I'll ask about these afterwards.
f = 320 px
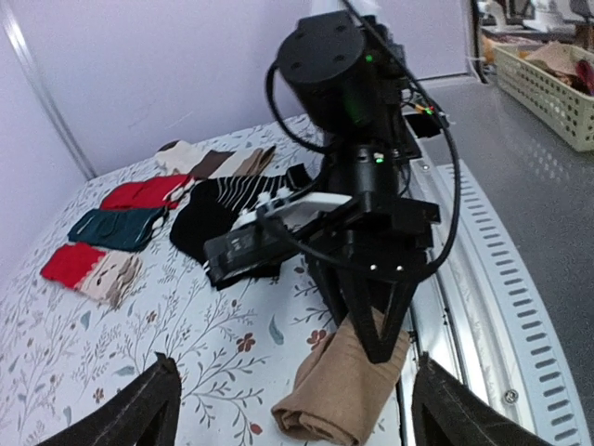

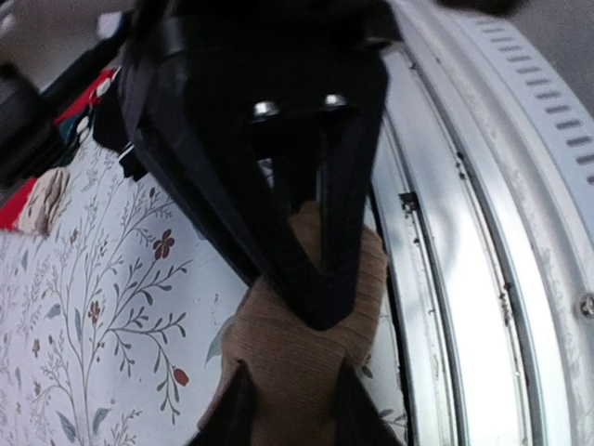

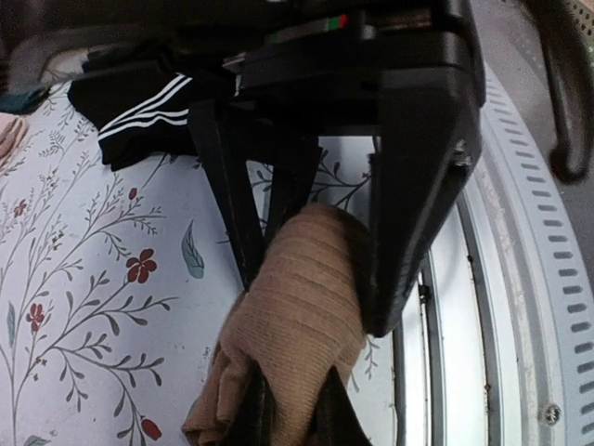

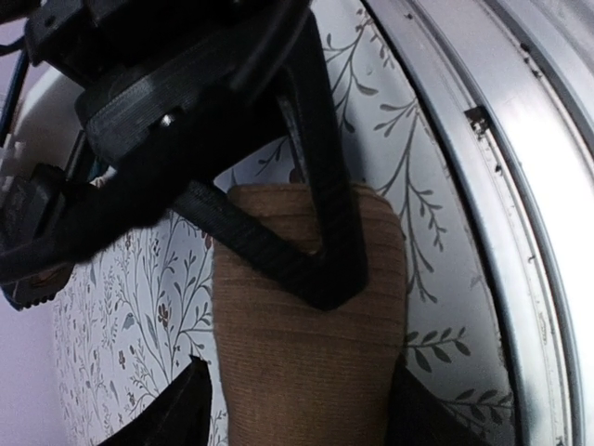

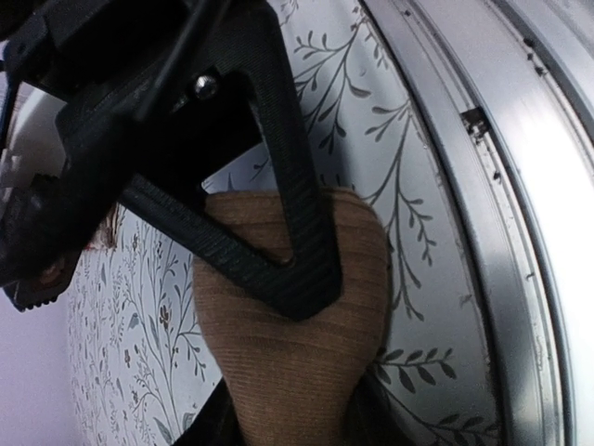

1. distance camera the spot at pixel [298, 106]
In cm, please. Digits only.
7.2
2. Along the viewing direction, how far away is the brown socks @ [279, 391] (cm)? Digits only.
7.1
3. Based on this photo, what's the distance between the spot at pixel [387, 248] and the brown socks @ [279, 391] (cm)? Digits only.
5.4
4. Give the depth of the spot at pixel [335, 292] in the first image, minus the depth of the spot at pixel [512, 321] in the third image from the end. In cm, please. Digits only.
9.4
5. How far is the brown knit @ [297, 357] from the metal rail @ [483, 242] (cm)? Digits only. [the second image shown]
8.6
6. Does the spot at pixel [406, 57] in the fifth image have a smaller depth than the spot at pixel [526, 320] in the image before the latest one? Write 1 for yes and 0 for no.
0
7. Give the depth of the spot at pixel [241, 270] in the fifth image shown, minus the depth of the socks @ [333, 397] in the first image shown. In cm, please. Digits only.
-8.2
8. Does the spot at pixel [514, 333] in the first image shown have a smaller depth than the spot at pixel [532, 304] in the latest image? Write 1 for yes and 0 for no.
0
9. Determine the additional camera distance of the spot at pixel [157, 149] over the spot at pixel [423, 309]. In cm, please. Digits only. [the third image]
5.0
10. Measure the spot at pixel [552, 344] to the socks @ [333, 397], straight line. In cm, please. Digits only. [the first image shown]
16.7
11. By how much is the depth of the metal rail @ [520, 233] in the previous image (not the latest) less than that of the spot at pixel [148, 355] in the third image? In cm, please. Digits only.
4.3
